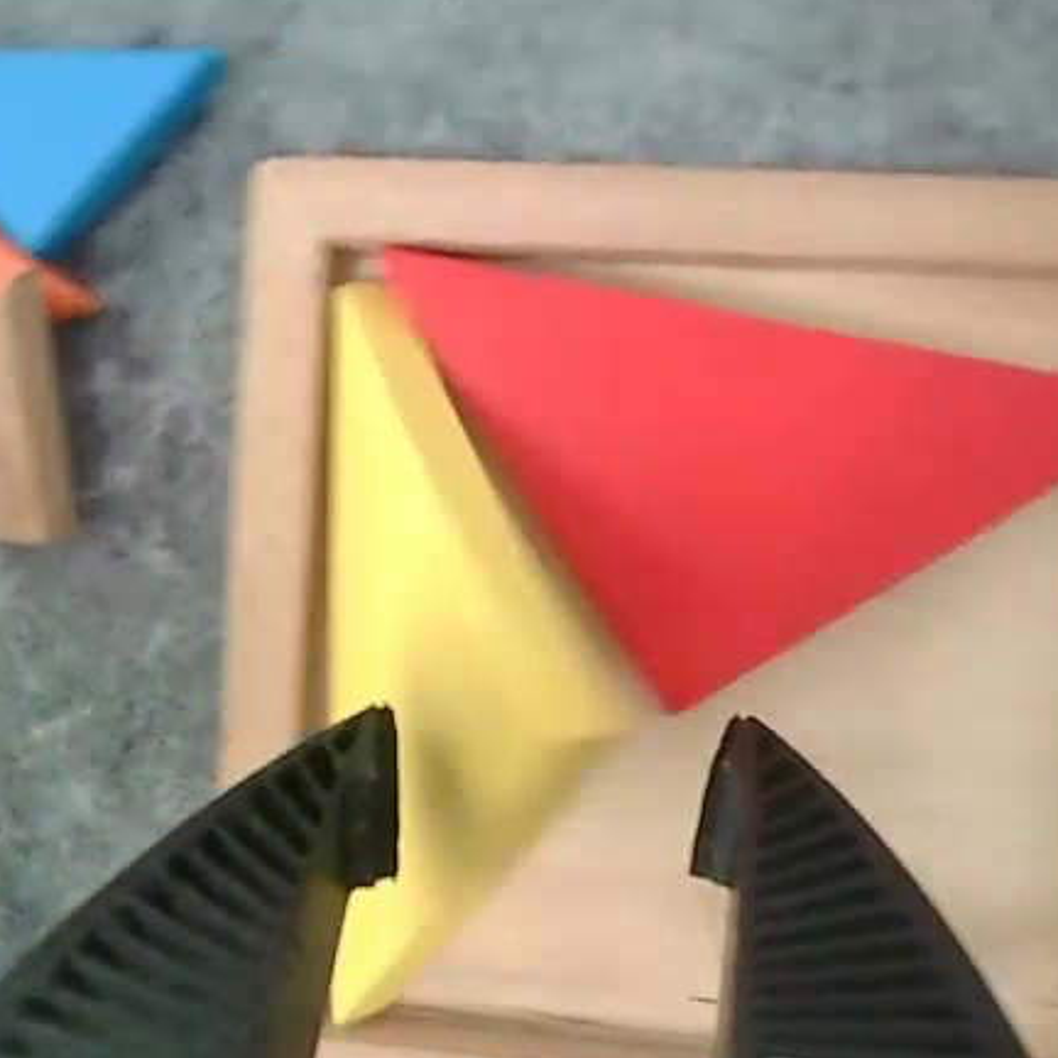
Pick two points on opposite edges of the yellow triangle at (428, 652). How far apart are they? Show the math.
Actual size ≈ 3.8 cm
Edge pixels: (326, 652), (613, 652)
Size in the image = 613 - 326 = 287 px
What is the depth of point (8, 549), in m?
0.15
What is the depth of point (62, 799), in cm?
15.7
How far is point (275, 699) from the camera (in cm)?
14.7
